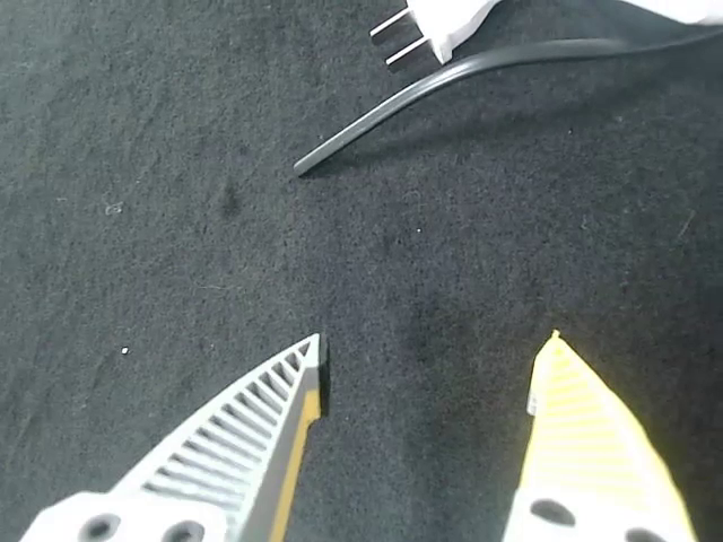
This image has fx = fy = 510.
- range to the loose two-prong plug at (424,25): 15.5 centimeters
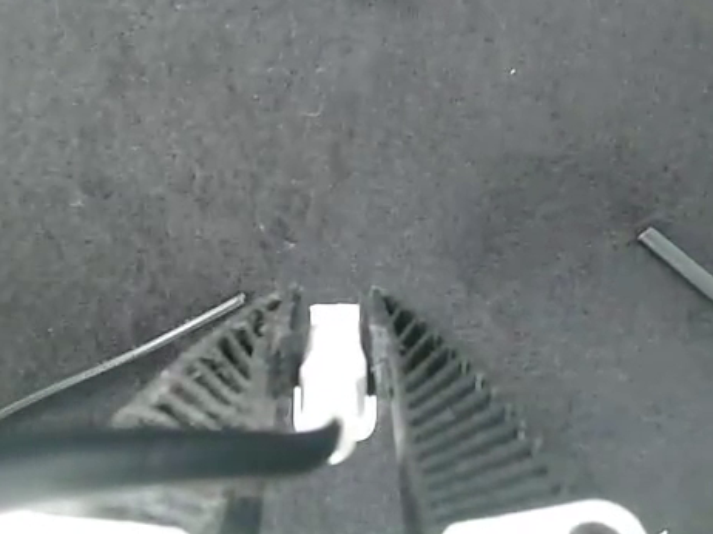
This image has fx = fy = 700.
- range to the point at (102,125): 18.2 centimeters
